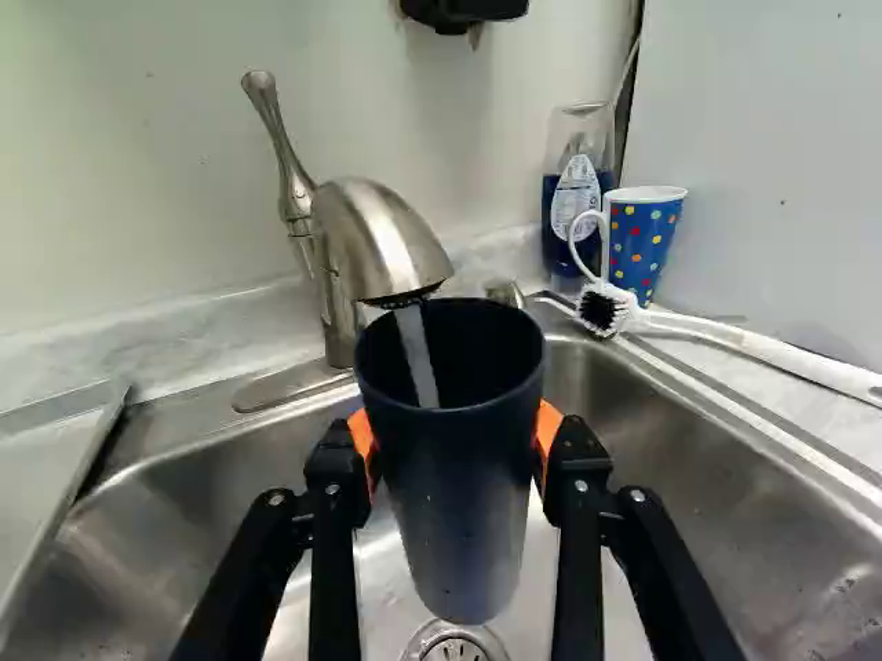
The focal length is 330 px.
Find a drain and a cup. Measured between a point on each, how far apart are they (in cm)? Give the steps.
Drain: pixel (438, 641), depth ≈ 34.5 cm
Cup: pixel (638, 221), depth ≈ 37.3 cm
Difference in the image plane ≈ 50.7 cm
Depth difference = 37.3 - 34.5 = 2.8 cm
Total distance = √(difference in the image plane² + depth difference²) = √(50.7² + 2.8²) = 50.8 cm
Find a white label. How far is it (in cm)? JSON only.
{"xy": [576, 193], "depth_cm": 43.2}
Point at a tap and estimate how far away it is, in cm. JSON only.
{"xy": [365, 248], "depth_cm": 14.4}
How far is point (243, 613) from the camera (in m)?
0.088
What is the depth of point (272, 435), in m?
0.337
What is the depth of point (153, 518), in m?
0.305
